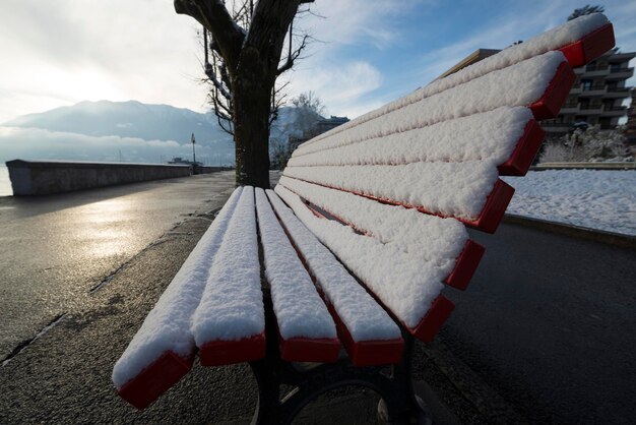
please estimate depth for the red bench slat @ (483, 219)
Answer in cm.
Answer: Approx. 96.4 centimeters.
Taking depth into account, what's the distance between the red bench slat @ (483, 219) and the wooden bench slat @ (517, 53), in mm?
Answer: Approx. 537 millimeters.
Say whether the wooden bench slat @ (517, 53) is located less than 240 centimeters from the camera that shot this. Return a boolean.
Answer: True
